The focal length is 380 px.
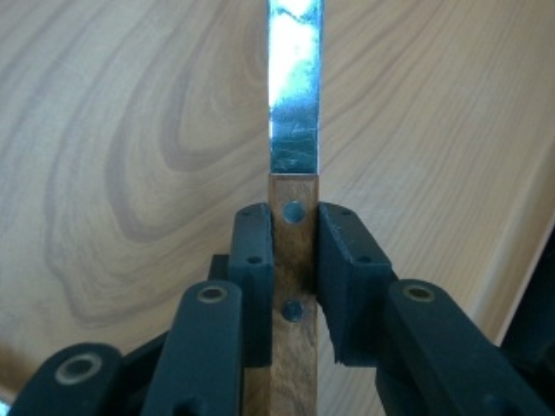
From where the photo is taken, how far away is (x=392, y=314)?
0.066 m

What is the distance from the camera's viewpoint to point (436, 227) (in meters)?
0.164

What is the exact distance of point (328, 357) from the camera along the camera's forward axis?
0.139 meters

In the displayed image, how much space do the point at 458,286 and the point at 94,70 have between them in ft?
0.544

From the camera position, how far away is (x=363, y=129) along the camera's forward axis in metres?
0.153

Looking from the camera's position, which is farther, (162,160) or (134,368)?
(162,160)

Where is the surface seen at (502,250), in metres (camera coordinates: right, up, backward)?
(0.104, -0.020, -0.177)

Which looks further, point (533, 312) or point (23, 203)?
point (533, 312)

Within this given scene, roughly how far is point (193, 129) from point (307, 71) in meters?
0.053

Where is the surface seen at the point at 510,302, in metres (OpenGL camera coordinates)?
(0.100, -0.041, -0.165)

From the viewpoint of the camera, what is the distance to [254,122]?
0.445ft

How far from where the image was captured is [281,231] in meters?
0.094

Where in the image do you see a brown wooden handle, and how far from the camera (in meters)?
(293,260), 0.094 meters

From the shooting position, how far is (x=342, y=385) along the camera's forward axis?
0.465 ft

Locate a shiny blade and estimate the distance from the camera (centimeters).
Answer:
[293, 96], 9.0 centimeters

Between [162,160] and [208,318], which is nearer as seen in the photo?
[208,318]

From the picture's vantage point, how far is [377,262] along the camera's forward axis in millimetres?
74

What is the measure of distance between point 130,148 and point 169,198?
20 millimetres

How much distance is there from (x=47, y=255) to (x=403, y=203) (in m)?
0.131
